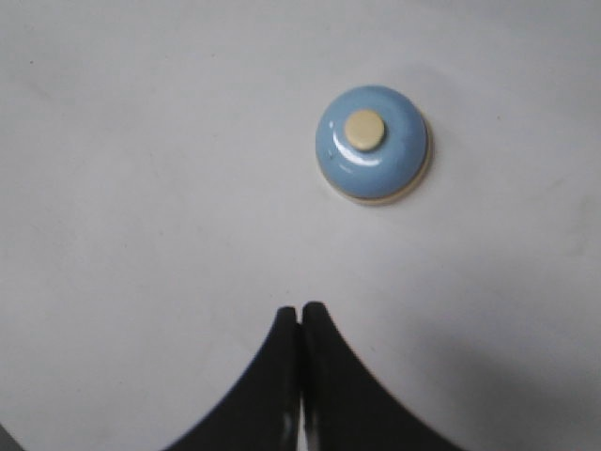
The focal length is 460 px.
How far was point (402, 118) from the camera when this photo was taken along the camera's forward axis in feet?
0.782

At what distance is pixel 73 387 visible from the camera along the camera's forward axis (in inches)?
11.89

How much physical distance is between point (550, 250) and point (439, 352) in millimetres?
79

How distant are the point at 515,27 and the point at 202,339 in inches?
10.10

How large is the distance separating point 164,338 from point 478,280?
19.0cm

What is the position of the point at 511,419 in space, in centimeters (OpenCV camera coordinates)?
(10.9, 10.5, 23.9)

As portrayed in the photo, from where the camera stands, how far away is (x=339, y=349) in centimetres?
9.0

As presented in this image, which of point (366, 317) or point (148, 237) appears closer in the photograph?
point (366, 317)

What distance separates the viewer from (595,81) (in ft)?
0.813

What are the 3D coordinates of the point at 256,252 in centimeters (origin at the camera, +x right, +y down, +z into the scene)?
(-2.5, 2.3, 28.3)

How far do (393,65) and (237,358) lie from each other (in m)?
0.198

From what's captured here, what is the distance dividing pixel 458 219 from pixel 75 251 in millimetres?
246

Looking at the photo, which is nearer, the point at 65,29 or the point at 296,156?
the point at 296,156

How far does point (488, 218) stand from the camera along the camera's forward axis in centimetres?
25.3

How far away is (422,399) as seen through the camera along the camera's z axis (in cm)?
25.0

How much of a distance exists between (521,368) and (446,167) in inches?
4.42

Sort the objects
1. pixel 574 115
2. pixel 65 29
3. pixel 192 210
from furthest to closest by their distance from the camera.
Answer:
pixel 65 29
pixel 192 210
pixel 574 115

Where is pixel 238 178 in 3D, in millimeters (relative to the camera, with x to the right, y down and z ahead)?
(-37, -22, 291)

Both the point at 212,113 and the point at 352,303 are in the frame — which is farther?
the point at 212,113

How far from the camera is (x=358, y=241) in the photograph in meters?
0.269

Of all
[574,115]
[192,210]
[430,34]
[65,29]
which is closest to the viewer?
[574,115]

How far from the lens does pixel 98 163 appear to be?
0.317 m

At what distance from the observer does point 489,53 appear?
263 mm
